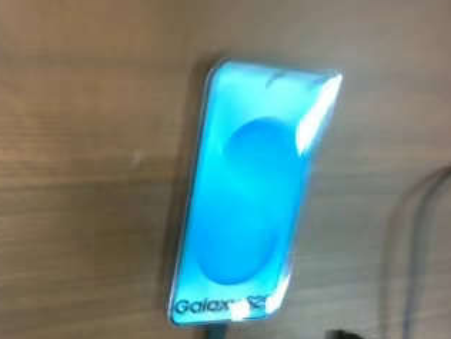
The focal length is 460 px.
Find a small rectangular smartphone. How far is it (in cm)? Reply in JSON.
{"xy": [269, 103], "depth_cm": 23.3}
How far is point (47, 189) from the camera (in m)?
0.214
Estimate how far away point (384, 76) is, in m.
0.263
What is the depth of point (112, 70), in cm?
20.7
